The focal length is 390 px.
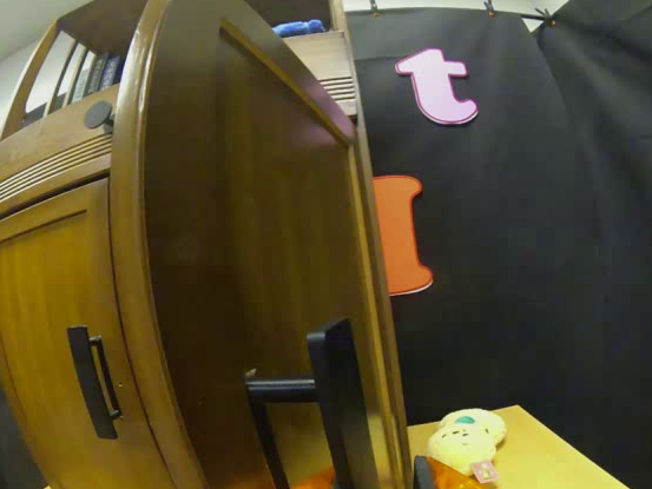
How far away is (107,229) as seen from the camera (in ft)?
1.232

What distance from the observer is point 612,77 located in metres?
0.715

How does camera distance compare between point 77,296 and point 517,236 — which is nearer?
point 77,296

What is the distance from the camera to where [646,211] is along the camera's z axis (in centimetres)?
67.6

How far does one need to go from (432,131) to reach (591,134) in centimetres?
45.5

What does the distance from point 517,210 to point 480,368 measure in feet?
1.537

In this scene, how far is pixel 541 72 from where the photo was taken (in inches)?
35.37

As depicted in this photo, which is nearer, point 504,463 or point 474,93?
point 504,463

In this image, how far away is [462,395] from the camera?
0.842 meters

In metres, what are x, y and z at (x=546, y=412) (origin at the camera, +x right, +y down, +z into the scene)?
(0.589, 0.497, 0.788)

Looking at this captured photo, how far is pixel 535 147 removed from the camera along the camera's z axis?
0.875 meters

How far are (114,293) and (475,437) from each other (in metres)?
0.648

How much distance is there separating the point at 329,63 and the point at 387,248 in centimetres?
59.0

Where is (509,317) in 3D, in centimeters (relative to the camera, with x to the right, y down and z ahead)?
(45.7, 19.6, 84.2)

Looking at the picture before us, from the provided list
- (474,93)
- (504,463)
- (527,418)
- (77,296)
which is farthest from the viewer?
(474,93)

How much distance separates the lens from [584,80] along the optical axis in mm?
806

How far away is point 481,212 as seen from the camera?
88.0 cm

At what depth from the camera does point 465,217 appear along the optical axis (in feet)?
2.901

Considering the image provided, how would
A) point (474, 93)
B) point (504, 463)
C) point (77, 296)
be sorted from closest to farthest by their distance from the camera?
point (77, 296)
point (504, 463)
point (474, 93)

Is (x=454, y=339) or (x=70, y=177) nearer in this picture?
(x=70, y=177)

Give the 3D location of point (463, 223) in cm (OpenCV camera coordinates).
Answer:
(33.5, -6.7, 88.3)

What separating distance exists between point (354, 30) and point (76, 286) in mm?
1035

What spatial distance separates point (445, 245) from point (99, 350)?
770 mm
